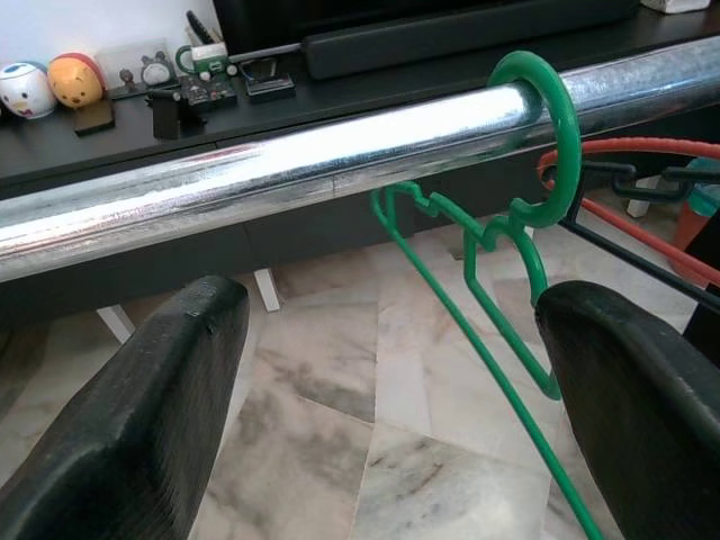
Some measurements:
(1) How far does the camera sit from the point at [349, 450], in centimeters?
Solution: I'd estimate 90.8 centimetres.
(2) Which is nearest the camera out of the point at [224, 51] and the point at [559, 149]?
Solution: That's the point at [559, 149].
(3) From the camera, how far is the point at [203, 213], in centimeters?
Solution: Approximately 12.6 centimetres.
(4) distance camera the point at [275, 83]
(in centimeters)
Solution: 91.6 centimetres, roughly.
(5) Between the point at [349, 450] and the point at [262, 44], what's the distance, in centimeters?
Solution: The distance is about 86.4 centimetres.
